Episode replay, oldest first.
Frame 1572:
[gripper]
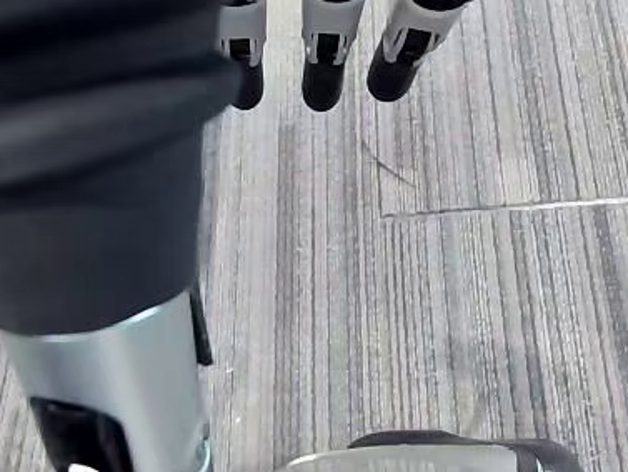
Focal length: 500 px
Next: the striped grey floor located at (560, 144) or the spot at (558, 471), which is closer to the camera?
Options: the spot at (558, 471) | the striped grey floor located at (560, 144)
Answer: the spot at (558, 471)
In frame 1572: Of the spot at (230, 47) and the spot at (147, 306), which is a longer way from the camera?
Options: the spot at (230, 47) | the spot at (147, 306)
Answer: the spot at (230, 47)
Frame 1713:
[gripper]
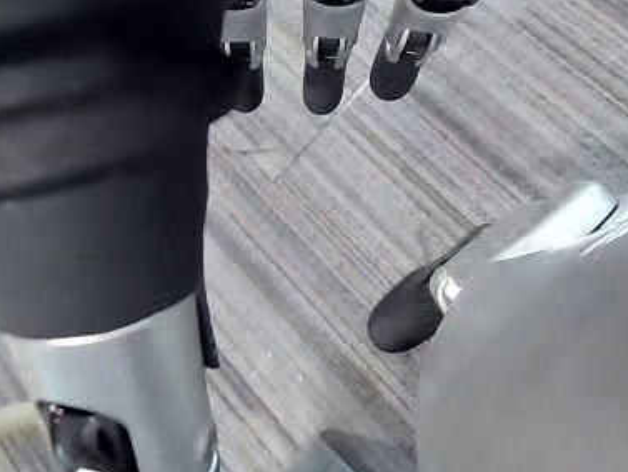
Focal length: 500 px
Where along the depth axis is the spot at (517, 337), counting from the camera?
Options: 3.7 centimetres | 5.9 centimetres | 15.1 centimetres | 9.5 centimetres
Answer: 15.1 centimetres
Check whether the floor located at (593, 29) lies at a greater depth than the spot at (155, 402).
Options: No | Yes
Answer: Yes
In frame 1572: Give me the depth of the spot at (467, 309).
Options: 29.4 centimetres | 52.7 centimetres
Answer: 52.7 centimetres
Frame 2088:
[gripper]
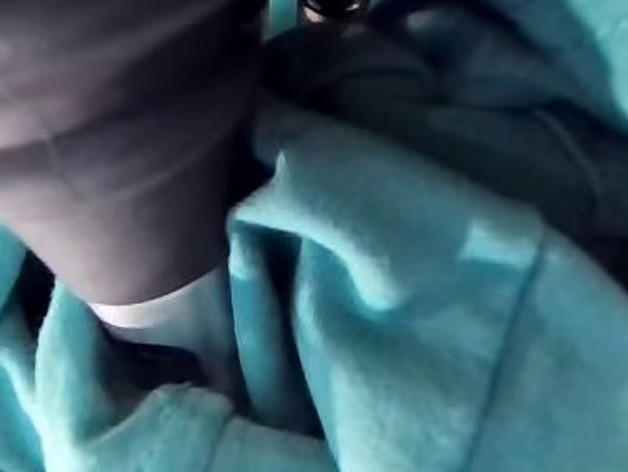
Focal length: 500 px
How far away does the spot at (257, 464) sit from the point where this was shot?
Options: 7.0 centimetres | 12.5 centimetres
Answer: 7.0 centimetres
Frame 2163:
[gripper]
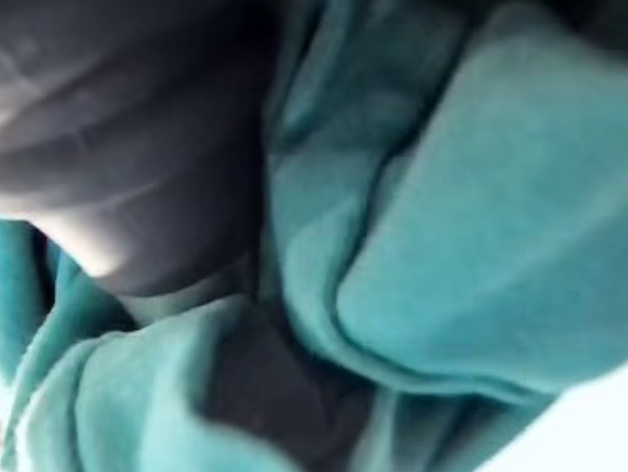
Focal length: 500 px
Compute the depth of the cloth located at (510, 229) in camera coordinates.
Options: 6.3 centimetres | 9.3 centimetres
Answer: 6.3 centimetres
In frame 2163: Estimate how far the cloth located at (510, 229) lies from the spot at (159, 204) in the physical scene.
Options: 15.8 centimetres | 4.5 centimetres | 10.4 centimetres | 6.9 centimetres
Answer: 4.5 centimetres
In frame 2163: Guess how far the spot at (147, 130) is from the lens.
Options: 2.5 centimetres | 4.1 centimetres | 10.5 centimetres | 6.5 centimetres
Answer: 6.5 centimetres
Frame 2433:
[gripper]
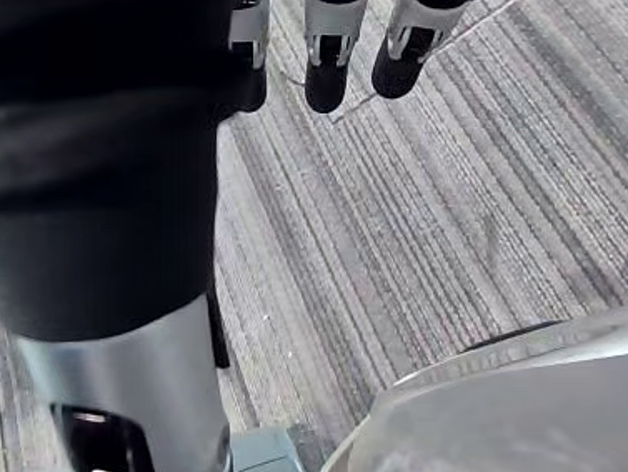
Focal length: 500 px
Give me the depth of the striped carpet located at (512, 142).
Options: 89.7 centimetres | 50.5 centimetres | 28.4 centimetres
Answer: 50.5 centimetres
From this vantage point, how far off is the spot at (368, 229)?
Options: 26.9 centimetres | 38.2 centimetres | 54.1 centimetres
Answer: 54.1 centimetres
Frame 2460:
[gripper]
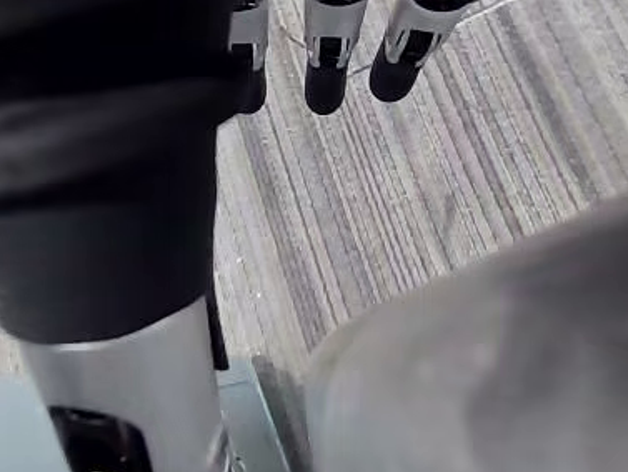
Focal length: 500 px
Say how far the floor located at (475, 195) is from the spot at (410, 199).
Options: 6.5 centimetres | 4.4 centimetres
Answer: 6.5 centimetres
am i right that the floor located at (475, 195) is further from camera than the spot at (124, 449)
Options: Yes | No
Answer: Yes
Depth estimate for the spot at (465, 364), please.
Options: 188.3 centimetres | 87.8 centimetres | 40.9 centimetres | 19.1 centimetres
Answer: 19.1 centimetres
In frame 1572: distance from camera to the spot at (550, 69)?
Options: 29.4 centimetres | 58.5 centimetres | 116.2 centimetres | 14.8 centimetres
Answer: 58.5 centimetres
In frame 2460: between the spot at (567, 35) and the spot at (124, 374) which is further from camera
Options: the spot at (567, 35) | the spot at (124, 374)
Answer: the spot at (567, 35)
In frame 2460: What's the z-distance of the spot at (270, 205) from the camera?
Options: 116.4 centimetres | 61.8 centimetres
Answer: 61.8 centimetres
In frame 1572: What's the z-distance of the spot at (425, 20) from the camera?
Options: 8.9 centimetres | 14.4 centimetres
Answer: 14.4 centimetres
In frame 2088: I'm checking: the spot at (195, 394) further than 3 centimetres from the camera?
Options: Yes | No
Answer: Yes
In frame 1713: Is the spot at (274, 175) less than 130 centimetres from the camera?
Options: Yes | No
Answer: Yes
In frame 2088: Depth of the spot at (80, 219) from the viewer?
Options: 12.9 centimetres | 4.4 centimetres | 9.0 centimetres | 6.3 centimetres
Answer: 6.3 centimetres
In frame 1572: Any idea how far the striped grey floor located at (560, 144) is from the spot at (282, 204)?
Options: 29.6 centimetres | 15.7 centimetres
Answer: 29.6 centimetres
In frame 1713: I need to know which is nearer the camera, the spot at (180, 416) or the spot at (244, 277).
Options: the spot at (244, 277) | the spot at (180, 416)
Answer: the spot at (180, 416)
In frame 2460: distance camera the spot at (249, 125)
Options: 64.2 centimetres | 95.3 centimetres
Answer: 64.2 centimetres
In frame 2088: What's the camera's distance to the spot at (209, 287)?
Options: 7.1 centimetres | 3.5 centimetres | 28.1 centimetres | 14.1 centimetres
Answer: 7.1 centimetres
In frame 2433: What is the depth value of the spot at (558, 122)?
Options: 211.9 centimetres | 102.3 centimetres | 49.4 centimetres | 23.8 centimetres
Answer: 49.4 centimetres
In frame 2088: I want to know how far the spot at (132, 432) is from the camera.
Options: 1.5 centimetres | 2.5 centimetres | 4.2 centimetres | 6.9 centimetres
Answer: 6.9 centimetres
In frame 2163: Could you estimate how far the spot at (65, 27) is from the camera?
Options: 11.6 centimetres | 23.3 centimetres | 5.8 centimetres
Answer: 5.8 centimetres
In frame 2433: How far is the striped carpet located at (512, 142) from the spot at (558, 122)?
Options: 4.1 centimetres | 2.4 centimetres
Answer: 4.1 centimetres
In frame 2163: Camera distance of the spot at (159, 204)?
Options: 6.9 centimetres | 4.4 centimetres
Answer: 6.9 centimetres
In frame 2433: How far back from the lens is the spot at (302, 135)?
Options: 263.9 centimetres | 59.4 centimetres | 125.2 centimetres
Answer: 59.4 centimetres
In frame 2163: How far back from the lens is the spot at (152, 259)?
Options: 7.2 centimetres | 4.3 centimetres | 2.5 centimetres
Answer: 7.2 centimetres
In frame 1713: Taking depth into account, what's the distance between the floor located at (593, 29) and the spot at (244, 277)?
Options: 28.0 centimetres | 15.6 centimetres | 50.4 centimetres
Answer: 50.4 centimetres
